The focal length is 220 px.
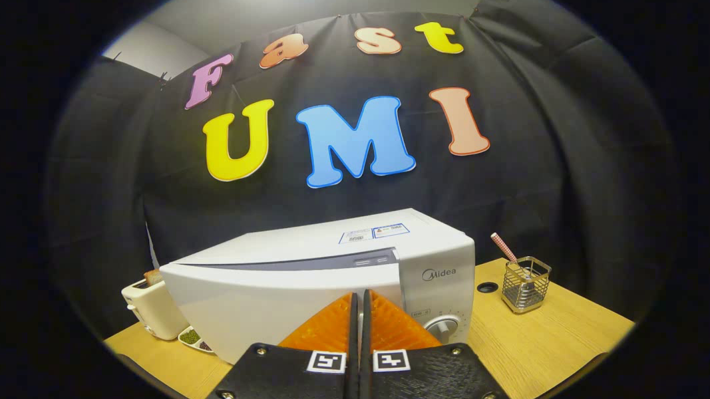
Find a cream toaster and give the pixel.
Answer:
(151, 309)

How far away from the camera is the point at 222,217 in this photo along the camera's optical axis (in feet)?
2.181

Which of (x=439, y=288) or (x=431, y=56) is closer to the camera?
(x=439, y=288)

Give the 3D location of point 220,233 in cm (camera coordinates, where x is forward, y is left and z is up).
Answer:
(66.4, 48.0, -13.1)

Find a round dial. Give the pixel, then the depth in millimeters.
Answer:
(444,328), 172 millimeters

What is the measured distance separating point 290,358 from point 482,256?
68.9 cm

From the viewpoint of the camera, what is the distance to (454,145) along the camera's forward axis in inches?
23.70

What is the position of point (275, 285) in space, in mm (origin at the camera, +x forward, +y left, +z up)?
(151, 63, -77)

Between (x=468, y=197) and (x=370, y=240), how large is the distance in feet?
1.570

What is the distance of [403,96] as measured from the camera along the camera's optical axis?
626mm

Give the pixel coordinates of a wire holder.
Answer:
(526,284)

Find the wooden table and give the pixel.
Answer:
(549, 346)

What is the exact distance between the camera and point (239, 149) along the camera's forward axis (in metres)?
0.669

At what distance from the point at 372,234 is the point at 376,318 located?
0.569 feet

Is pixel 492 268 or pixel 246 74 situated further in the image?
pixel 246 74

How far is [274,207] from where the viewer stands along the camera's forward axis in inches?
25.66

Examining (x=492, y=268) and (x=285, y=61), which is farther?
(x=285, y=61)

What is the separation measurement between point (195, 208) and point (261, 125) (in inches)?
16.99

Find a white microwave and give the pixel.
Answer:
(304, 273)

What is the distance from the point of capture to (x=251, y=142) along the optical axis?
66.4 cm

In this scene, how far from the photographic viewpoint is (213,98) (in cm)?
68.6

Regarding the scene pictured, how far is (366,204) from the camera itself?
0.626 metres
